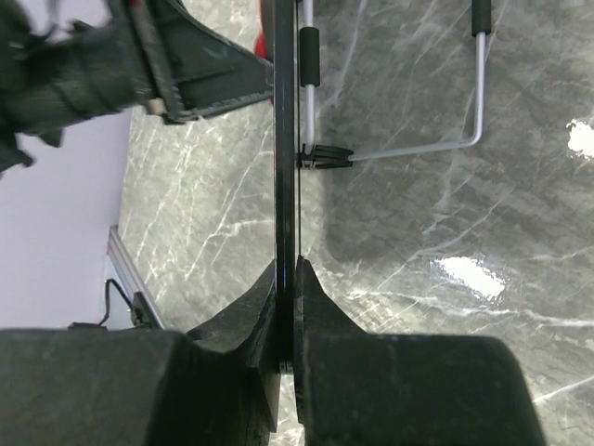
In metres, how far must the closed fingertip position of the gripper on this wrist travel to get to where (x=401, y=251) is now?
0.139

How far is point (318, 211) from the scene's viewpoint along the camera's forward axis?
32.4 cm

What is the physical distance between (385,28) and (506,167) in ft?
0.442

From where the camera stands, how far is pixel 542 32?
193 mm

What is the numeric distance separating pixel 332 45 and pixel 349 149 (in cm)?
8.8

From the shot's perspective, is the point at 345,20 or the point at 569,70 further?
the point at 345,20

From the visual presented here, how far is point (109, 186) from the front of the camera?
73.9 cm

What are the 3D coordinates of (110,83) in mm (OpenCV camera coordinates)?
(-130, -93, 243)

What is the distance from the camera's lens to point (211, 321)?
0.275ft

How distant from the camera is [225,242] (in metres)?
0.446

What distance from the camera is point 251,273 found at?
0.408 m

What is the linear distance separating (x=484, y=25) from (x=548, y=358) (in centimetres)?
19.3

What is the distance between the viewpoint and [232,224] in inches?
16.95

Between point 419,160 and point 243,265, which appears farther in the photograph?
point 243,265

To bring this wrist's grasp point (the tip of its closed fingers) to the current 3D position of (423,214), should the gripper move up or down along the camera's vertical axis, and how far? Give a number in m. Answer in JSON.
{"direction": "up", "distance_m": 0.023}

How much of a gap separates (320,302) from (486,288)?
16.7 cm

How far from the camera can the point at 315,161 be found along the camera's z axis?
306 mm

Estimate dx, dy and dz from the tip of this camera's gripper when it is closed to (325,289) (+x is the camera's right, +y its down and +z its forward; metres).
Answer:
(0.024, 0.042, 0.176)

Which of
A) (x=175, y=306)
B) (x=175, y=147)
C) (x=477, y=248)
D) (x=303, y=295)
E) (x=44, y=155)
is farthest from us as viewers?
(x=44, y=155)

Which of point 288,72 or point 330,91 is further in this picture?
point 330,91

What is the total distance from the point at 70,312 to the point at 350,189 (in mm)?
841

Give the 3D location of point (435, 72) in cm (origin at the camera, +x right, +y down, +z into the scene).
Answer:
(8.6, -9.7, 23.8)

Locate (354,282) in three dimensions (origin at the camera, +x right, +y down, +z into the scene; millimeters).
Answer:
(41, 50, 299)

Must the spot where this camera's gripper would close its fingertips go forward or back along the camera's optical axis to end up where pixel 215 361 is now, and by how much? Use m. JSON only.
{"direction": "back", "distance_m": 0.105}

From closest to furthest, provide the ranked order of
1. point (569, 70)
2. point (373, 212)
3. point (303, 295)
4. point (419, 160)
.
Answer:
point (303, 295), point (569, 70), point (419, 160), point (373, 212)

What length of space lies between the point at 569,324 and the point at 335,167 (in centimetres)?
18.9

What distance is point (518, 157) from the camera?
8.09 inches
